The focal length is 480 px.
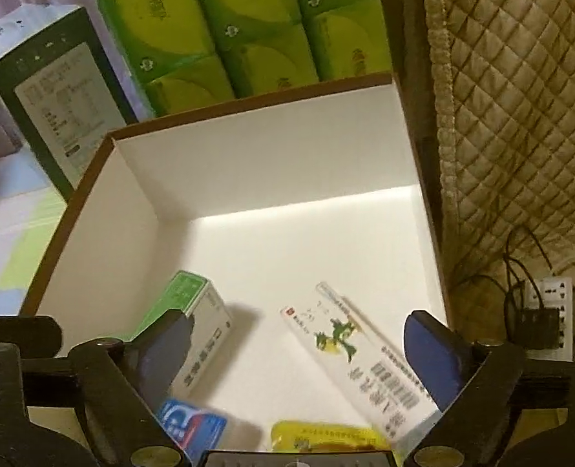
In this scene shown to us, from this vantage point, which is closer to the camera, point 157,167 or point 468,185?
point 157,167

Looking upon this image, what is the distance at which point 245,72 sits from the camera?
0.44 metres

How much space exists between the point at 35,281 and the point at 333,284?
21.9 centimetres

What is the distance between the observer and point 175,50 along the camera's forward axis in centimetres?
40.3

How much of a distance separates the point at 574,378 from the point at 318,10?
0.41 metres

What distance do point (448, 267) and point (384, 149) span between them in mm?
357

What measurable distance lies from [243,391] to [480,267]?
0.49 meters

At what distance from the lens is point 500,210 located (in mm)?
641

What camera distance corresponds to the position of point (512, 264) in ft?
2.24

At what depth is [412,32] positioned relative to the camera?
50.7cm

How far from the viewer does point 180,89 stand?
1.402 ft

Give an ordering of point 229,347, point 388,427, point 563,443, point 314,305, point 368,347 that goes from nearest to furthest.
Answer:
1. point 563,443
2. point 388,427
3. point 368,347
4. point 314,305
5. point 229,347

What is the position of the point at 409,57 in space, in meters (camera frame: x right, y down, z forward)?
(0.143, -0.206, 0.532)

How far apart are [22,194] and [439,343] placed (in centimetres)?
64.3

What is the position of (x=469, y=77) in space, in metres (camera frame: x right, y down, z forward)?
(0.210, -0.178, 0.513)

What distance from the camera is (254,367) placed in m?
0.34

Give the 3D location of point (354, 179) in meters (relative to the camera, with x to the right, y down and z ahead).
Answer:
(0.058, -0.047, 0.421)

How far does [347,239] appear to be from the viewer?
1.319 feet

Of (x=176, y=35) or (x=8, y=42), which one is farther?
(x=8, y=42)

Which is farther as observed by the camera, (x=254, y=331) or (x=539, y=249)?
(x=539, y=249)

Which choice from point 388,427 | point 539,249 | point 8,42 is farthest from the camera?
point 539,249

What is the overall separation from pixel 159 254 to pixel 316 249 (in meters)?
0.15

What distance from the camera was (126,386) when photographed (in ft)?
0.26
